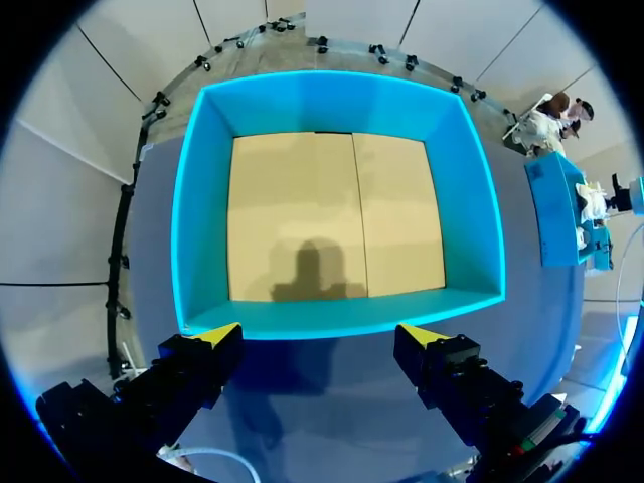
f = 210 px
Prompt: what depth is the spot at (186,246) at
[1] 271 mm [2] 191 mm [3] 95 mm [4] 134 mm
Response: [2] 191 mm

Prompt: is the spot at (176,95) behind the spot at (212,167) depth-wise
[1] No [2] Yes
Response: [2] Yes

Prompt: Is the spot at (225,191) less than 600 mm out from the lens?
[1] Yes [2] No
Response: [1] Yes

Prompt: how far apart the spot at (238,380) and the spot at (240,381)
Use mm.
Response: 4 mm.

